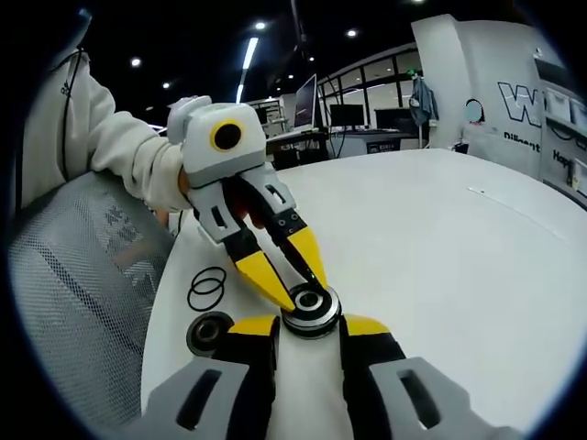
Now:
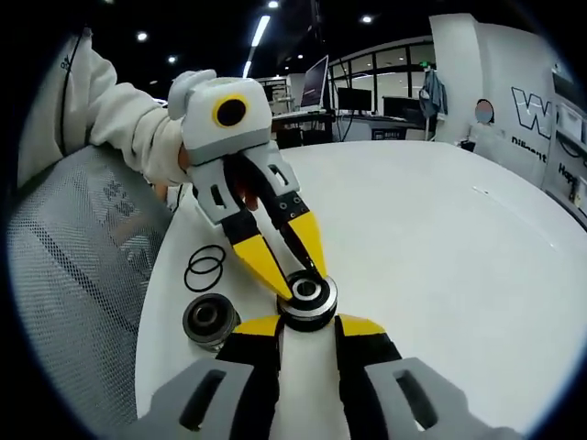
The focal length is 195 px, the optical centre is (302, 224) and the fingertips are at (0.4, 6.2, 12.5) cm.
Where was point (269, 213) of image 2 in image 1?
[268, 230]
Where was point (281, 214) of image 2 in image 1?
[280, 230]
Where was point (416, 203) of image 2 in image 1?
[412, 210]
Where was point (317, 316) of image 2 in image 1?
[321, 325]
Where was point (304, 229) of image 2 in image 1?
[303, 243]
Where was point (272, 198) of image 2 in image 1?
[271, 216]
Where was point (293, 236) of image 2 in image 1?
[292, 251]
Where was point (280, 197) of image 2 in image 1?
[278, 215]
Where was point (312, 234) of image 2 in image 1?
[311, 247]
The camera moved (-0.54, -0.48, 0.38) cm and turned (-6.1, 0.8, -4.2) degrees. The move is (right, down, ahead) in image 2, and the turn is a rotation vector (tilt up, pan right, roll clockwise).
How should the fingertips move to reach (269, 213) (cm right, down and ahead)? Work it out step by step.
Same point in image 1: (268, 230)
Lens distortion: small
Corrected for the turn = (268, 230) rotated by (6.1, -0.8, 4.2) degrees = (265, 207)
Disparity in y = 207 - 213 = -6 px, too small to triangulate
Estimated depth ~ 15.4 cm
Right of the camera = (x - centre x) * depth / focal length = (269 - 302) * 15.4 / 195 = -2.6 cm
Down from the camera = (y - centre y) * depth / focal length = (213 - 224) * 15.4 / 195 = -0.9 cm
Offset = (right, down, depth) - fingertips = (-2.6, -0.9, 15.4) - (0.4, 6.2, 12.5) = (-3.0, -7.1, 2.9) cm
If I closed now, would that point be between the fingertips? no
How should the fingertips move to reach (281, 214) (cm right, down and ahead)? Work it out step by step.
Same point in image 1: (280, 230)
Lens distortion: small
Corrected for the turn = (280, 230) rotated by (6.1, -0.8, 4.2) degrees = (278, 207)
Disparity in y = 207 - 214 = -7 px, too small to triangulate
Estimated depth ~ 14.1 cm
Right of the camera = (x - centre x) * depth / focal length = (281 - 302) * 14.1 / 195 = -1.5 cm
Down from the camera = (y - centre y) * depth / focal length = (214 - 224) * 14.1 / 195 = -0.7 cm
Offset = (right, down, depth) - fingertips = (-1.5, -0.7, 14.1) - (0.4, 6.2, 12.5) = (-1.9, -6.9, 1.6) cm
If I closed now, would that point be between the fingertips? no
